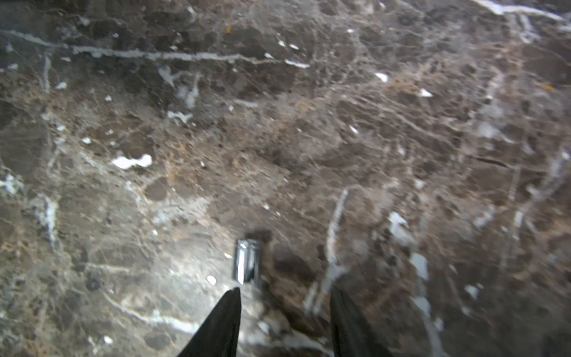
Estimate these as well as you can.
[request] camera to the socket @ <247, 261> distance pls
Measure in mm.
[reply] 107 mm.
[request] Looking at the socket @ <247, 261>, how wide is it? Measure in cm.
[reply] 1.4 cm.
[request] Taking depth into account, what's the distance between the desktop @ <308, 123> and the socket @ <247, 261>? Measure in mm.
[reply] 88 mm.
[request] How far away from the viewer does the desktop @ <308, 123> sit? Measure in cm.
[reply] 13.3 cm.
